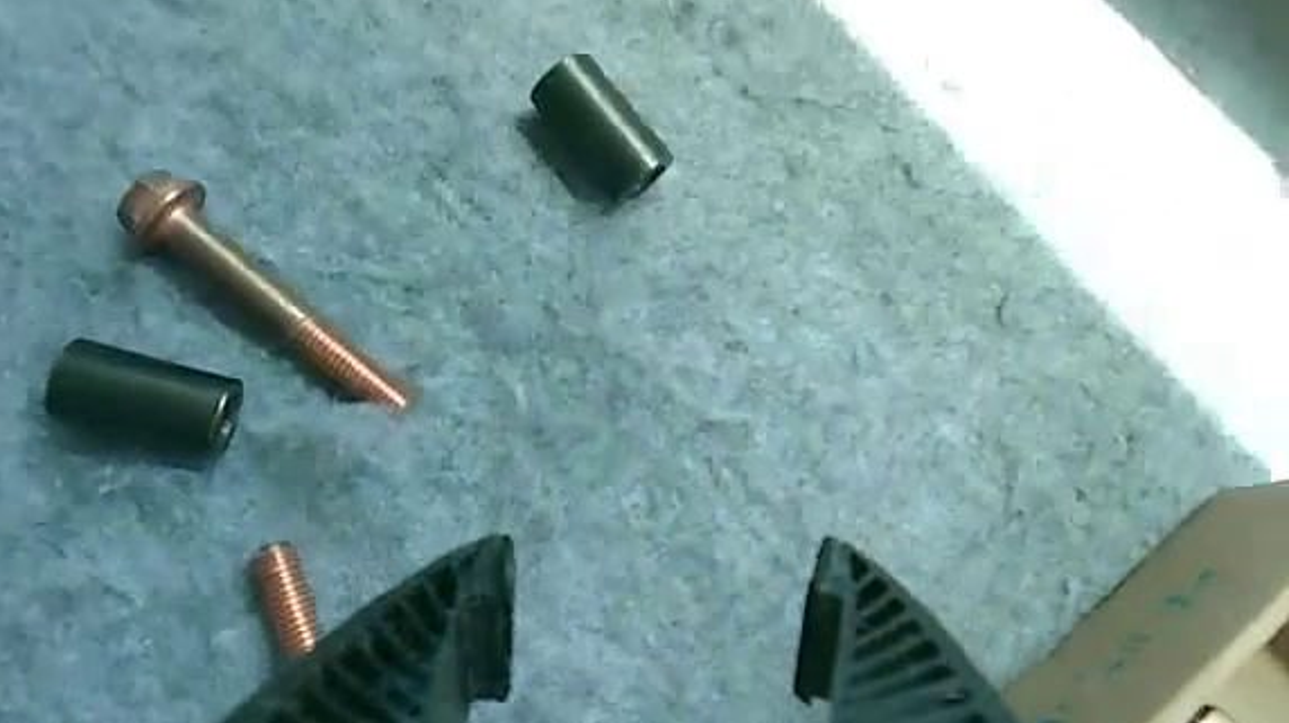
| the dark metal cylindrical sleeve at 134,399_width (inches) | 0.7 |
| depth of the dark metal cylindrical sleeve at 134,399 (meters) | 0.208 |
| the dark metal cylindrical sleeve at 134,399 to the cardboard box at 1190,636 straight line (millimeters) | 221 |
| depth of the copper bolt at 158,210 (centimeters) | 21.7 |
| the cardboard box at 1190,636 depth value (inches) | 8.2 |
